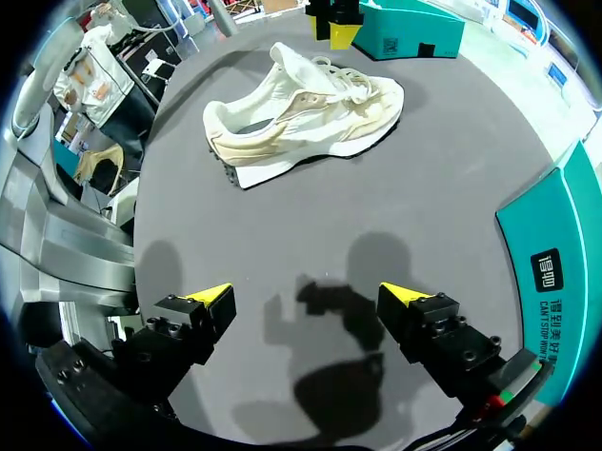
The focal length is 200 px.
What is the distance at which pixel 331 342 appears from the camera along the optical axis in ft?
0.67

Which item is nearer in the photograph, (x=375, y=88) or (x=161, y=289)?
(x=375, y=88)

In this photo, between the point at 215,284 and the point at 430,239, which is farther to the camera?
the point at 215,284

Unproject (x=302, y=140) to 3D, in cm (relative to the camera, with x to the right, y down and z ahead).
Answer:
(0.1, -9.7, 21.7)

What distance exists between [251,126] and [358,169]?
0.527 ft

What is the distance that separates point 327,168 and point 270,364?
26.8 cm

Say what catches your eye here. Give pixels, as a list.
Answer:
- cream-white lace-up shoe (302,114)

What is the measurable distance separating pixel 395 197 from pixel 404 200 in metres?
0.01

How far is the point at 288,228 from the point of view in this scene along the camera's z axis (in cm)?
25.2

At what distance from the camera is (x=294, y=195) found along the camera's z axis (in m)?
0.26

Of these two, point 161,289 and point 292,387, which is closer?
point 292,387

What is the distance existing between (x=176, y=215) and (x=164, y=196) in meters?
0.07

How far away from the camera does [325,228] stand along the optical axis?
0.24 m

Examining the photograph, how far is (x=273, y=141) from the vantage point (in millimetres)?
207

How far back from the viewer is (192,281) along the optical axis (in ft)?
0.85

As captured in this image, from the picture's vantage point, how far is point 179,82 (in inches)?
19.16

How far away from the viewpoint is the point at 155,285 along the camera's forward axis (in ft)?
0.89

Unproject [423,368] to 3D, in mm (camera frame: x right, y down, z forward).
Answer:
(146, 179, 165)
